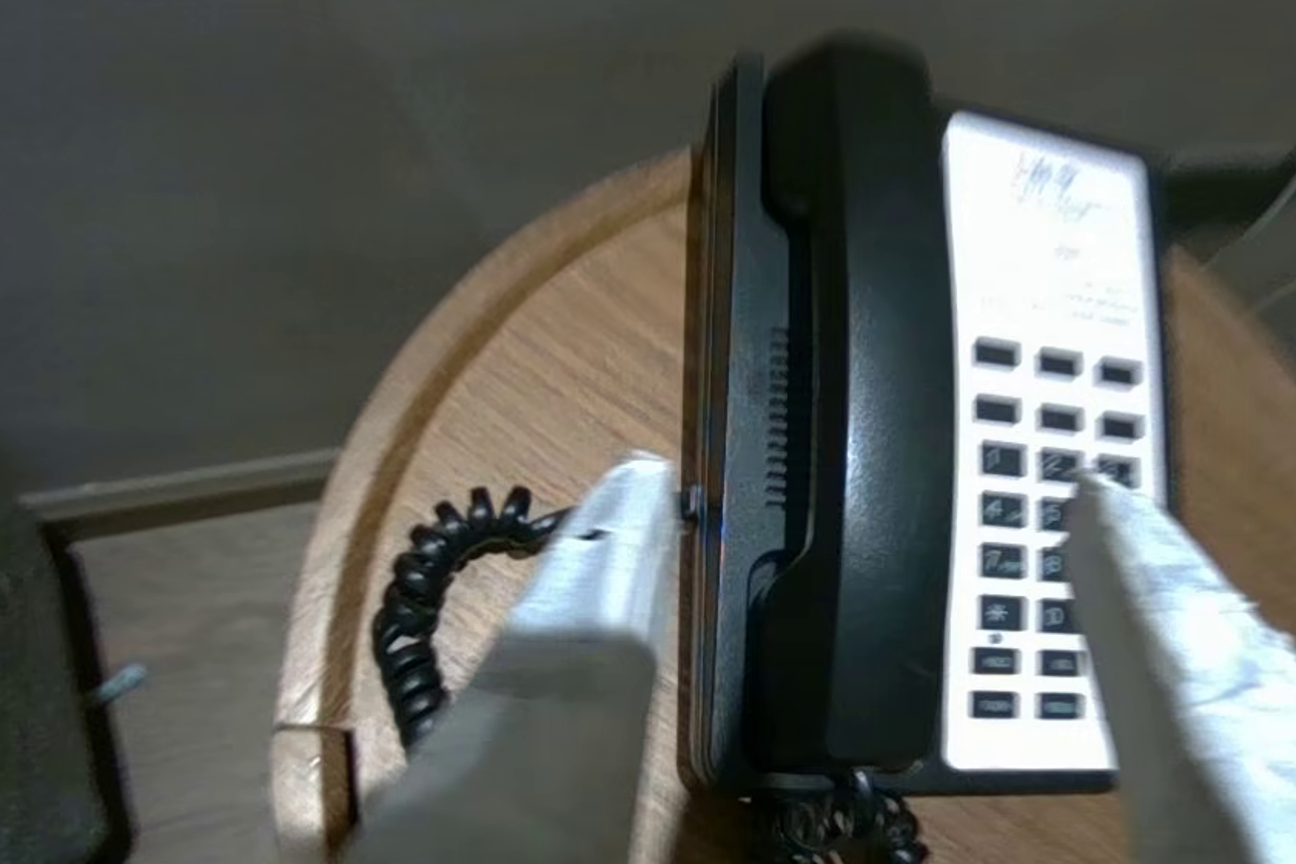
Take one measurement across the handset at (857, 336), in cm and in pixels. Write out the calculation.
True size ≈ 19.7 cm
Opposite edges: (846, 767), (865, 41)
Size in the image = √((865 - 846)² + (767 - 41)²) = 726 px
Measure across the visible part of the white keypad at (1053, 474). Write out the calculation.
True size ≈ 20.3 cm
Opposite edges: (1053, 769), (1055, 136)
Size in the image = √((1055 - 1053)² + (769 - 136)²) = 633 px
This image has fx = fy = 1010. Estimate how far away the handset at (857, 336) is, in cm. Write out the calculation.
Distance = focal length · true size / size in the image = 1010 · 19.7 / 726 = 27.4 cm
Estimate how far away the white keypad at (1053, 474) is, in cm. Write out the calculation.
Distance = focal length · true size / size in the image = 1010 · 20.3 / 633 = 32.4 cm
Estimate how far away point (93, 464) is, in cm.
63.4
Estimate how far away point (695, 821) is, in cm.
29.0
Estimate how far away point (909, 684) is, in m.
0.26
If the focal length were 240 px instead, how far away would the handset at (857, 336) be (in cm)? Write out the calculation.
Distance = focal length · true size / size in the image = 240 · 19.7 / 726 = 6.5 cm
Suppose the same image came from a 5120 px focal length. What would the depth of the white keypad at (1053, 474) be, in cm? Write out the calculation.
Distance = focal length · true size / size in the image = 5120 · 20.3 / 633 = 164.2 cm
